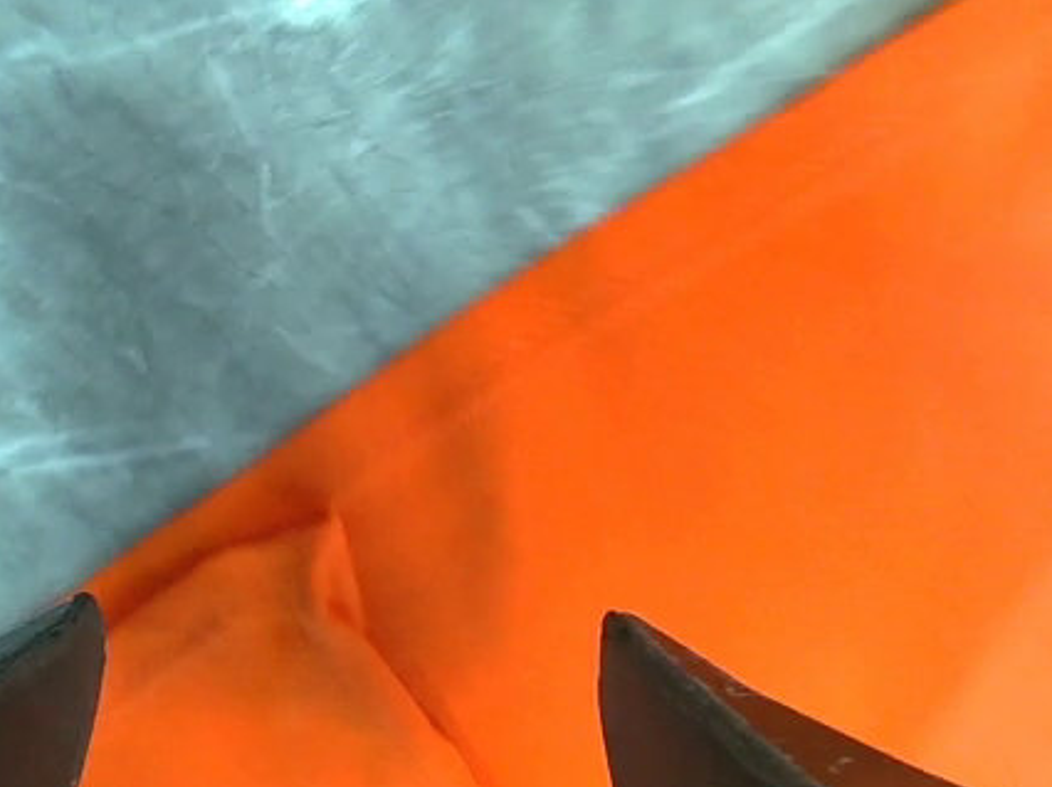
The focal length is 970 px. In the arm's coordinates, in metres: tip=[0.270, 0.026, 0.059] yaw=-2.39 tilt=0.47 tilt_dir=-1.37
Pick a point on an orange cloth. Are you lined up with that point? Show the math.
Orange cloth: pixel (830, 415)
Spot straight below the gripper: (296, 489)
Error right in the picture ≈ 0.116 m
Error up in the picture ≈ 0.007 m
Picture right, in the arm's axes = (cos(yaw), sin(yaw)) = (cos(-2.39), sin(-2.39)) = (-0.731, -0.683)
Picture up, in the arm's axes = (-sin(yaw), cos(yaw)) = (0.683, -0.731)
Move = error right × picture right + error up × picture up = 0.116 × (-0.731, -0.683) + 0.007 × (0.683, -0.731) = (-0.080, -0.084) m
Goal = tip + move = (0.270, 0.026) + (-0.080, -0.084) = (0.190, -0.058) m
Length of the move = √((-0.080)² + (-0.084)²) = 0.116 m
Lined up (within 0.02 m)? 0.116 ≥ 0.02, so no
